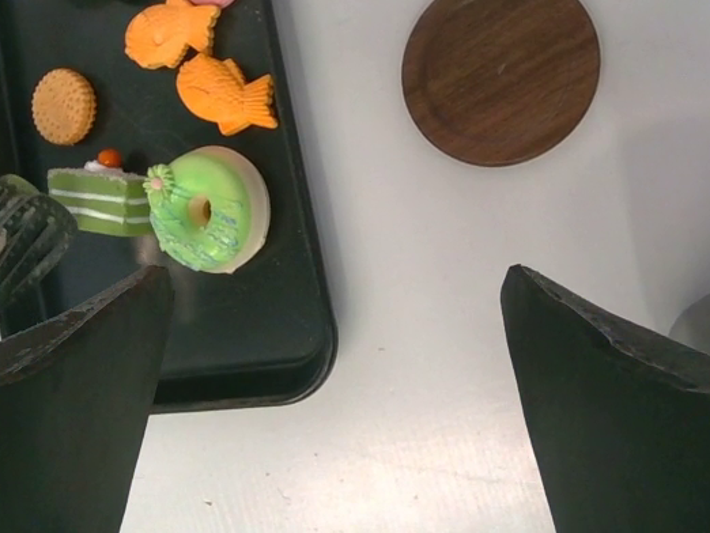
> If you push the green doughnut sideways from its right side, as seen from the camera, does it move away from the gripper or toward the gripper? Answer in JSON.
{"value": "away from the gripper"}
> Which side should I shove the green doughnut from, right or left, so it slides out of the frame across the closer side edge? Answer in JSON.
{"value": "right"}
